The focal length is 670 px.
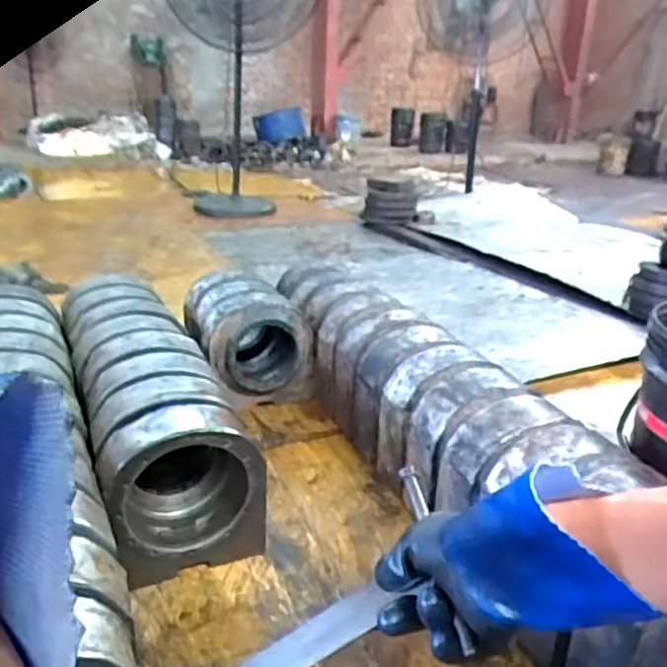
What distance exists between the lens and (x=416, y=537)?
48.2 centimetres

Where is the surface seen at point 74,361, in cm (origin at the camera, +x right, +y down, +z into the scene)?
(-48.6, 5.3, 124.9)

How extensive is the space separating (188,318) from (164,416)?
709mm

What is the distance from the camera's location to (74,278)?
2.690 meters

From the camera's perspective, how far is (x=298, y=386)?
5.214ft

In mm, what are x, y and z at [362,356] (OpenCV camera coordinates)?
(56, 45, 1288)

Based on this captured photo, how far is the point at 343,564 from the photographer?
1022 mm

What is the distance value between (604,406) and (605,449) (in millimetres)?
789

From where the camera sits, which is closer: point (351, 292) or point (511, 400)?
point (511, 400)

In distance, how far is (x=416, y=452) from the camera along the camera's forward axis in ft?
3.582

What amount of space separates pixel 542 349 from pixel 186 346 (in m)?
1.084

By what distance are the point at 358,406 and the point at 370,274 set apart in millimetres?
1627

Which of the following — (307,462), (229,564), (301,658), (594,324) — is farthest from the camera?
(594,324)

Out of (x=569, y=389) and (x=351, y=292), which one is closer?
(x=351, y=292)

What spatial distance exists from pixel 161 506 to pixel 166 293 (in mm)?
1546

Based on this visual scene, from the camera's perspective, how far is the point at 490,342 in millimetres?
1974

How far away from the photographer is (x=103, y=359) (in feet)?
3.854

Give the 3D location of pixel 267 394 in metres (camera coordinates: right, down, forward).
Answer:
(-0.146, 0.135, 1.480)

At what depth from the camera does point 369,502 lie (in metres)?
1.175

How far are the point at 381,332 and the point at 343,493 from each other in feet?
1.064

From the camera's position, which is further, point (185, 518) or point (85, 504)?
point (185, 518)

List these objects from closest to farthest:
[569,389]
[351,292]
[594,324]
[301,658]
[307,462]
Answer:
[301,658]
[307,462]
[351,292]
[569,389]
[594,324]

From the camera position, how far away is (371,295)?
58.08 inches
